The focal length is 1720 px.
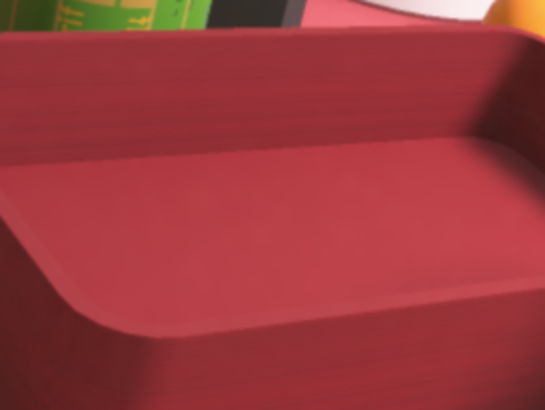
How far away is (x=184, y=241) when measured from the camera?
1.683 ft

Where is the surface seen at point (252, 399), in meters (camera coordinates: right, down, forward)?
(-0.005, 0.046, 0.411)

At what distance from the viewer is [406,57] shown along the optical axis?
0.590 metres

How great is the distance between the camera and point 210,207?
0.535 metres

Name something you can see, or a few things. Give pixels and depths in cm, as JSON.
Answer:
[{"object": "tray", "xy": [298, 219], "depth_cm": 54.1}]

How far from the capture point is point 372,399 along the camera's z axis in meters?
0.433

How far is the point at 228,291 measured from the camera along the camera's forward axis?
0.494m

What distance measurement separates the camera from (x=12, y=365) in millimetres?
416

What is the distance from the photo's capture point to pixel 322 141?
23.23 inches

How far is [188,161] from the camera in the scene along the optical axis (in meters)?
0.559
